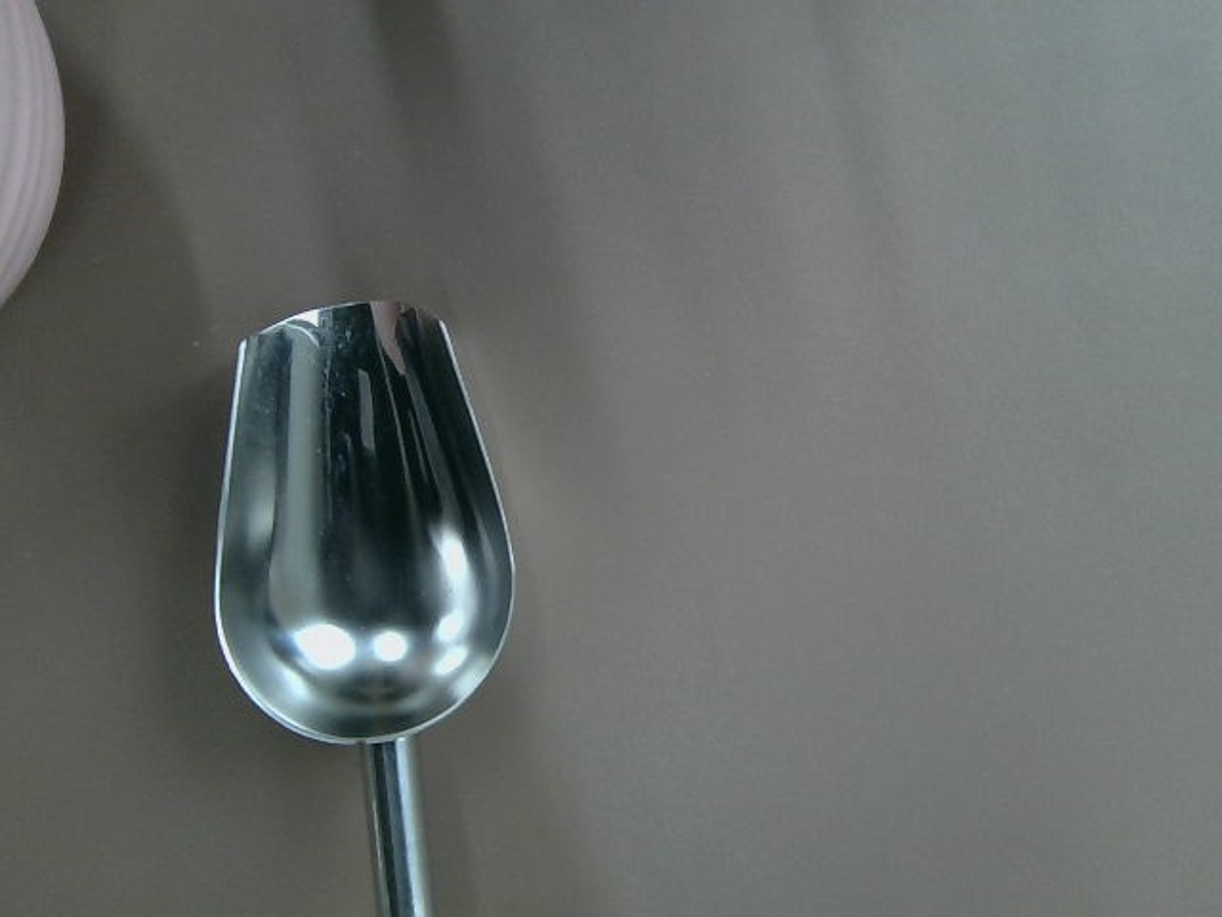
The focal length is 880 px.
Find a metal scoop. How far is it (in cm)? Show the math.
Position in the image: (367, 562)
Opposite edges: (216, 609), (510, 609)
Size in pixels = 510 - 216 = 294 px
Physical size ~ 9.7 cm
Distance from the camera = focal length * physical size / size in pixels = 880 * 9.7 / 294 = 29.0 cm
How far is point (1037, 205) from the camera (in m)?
0.32
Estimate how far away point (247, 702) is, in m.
0.33
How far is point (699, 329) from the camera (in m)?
0.32
